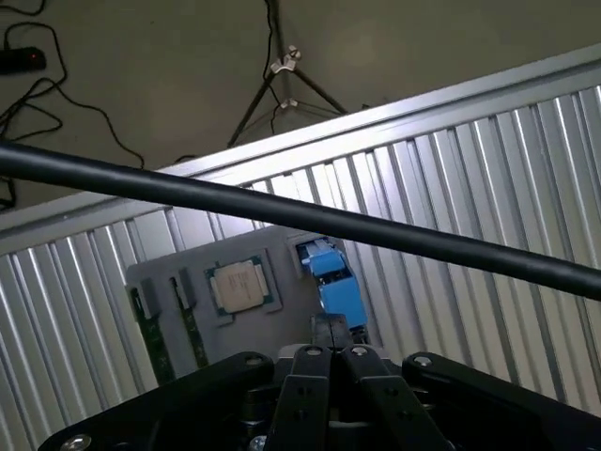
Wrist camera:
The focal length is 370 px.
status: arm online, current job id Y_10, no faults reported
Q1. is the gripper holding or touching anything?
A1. its tips are right by the blue part on the tray, but it's not clear whether they're actually touching or gripping it.

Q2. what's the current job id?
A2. the current job id is Y_10.

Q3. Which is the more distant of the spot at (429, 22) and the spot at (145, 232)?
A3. spot at (429, 22)

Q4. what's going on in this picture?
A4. a black gripper is over a grey tray holding a cpu, green circuit boards and blue connector-like parts, set on a ridged metal surface with a tripod and cables on the floor beyond.

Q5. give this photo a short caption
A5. gripper above a tray of computer parts

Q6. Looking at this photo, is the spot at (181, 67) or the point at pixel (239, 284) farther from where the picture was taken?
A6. spot at (181, 67)

